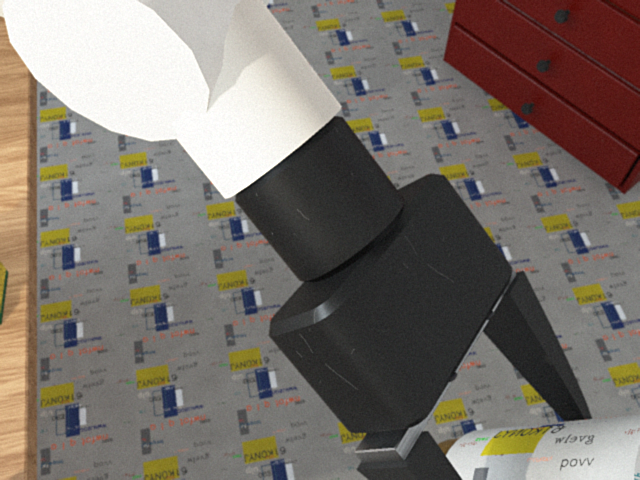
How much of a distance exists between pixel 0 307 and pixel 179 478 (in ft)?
2.271

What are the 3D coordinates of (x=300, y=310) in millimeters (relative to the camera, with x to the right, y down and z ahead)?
(-7, 24, 241)

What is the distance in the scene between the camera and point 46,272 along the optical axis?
150.6 centimetres

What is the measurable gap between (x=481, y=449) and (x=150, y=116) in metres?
0.192

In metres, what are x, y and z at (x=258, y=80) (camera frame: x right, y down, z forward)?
(-0.020, -0.051, 0.229)

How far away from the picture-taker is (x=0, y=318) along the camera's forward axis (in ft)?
2.280

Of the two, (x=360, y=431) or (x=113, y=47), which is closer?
(x=113, y=47)

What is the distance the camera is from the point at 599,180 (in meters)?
1.649

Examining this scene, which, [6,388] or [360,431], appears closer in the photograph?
[360,431]

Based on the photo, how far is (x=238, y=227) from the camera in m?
1.570

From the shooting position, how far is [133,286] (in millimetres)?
1490

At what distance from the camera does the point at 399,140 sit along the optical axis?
1707 millimetres

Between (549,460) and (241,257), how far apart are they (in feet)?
4.218

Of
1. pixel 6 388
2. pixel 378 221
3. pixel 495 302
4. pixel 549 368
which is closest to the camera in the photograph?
pixel 378 221

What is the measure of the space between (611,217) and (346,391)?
4.917 ft

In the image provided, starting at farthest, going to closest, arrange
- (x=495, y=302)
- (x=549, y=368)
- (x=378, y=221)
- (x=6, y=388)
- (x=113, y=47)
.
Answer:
(x=6, y=388) → (x=549, y=368) → (x=495, y=302) → (x=378, y=221) → (x=113, y=47)

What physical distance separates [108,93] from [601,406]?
1329 millimetres

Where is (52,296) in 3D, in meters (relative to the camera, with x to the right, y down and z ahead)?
(-0.553, 0.117, 1.476)

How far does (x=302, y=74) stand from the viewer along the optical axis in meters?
0.240

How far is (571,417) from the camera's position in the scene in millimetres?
313

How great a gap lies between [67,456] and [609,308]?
1.101 m

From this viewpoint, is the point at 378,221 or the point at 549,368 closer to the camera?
the point at 378,221

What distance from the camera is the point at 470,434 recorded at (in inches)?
12.80
